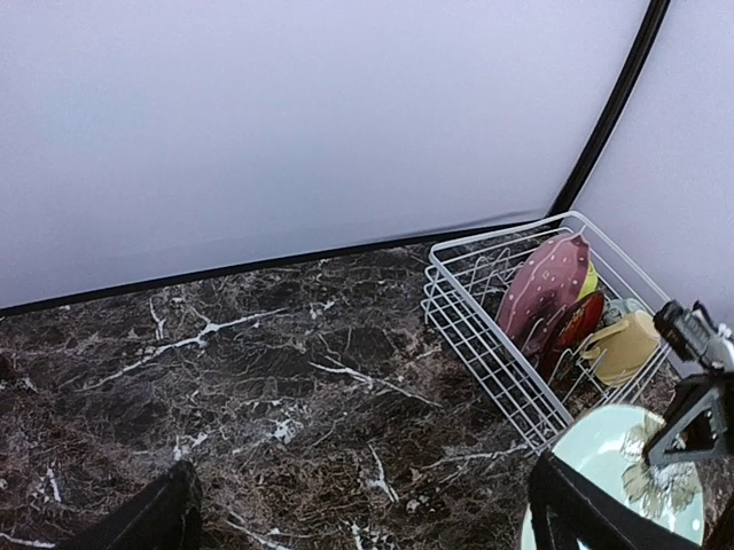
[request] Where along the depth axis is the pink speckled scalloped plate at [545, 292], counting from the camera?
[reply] 47.3 cm.
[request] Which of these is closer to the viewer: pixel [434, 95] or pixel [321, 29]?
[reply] Pretty sure it's pixel [321, 29].
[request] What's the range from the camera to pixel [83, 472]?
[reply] I'd say 30.3 cm.
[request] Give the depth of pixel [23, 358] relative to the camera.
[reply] Close to 36.4 cm.
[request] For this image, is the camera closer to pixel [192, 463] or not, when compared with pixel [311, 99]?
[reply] yep
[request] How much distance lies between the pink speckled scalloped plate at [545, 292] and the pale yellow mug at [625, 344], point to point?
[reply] The distance is about 14.9 cm.
